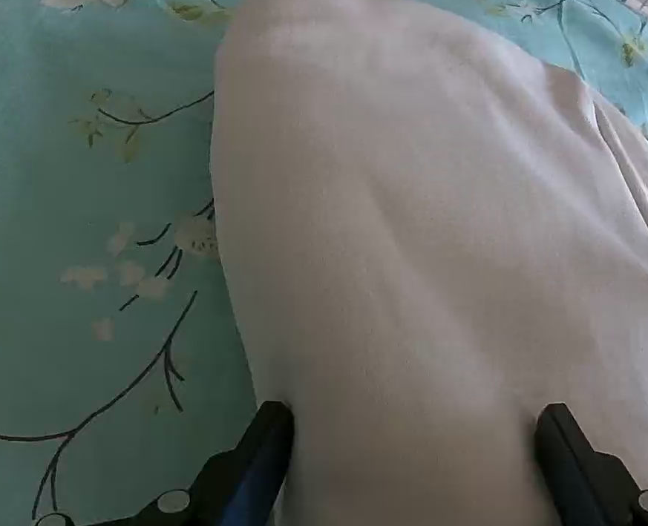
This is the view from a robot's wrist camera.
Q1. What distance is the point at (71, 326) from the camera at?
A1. 14.6 centimeters

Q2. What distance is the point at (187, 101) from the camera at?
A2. 21.3 centimeters

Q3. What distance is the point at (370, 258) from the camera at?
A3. 11.8 centimeters

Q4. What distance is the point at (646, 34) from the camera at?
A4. 36.3 centimeters

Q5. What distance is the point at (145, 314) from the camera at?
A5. 15.5 centimeters

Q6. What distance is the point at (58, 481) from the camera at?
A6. 11.7 centimeters

